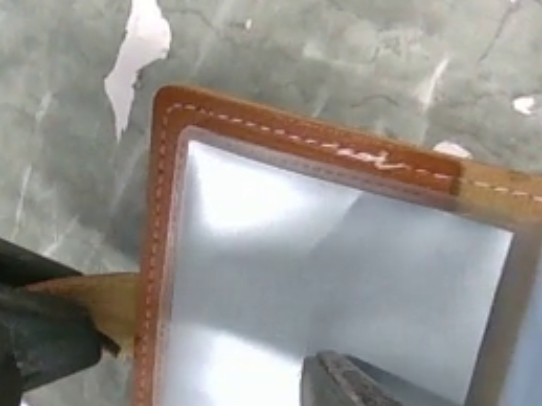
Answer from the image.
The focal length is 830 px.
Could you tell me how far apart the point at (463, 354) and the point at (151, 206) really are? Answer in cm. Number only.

7

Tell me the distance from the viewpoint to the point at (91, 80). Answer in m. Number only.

0.20

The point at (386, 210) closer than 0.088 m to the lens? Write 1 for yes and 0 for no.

0

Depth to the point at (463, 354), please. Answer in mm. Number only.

135

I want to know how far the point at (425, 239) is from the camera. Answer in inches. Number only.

5

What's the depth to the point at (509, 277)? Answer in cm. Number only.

13

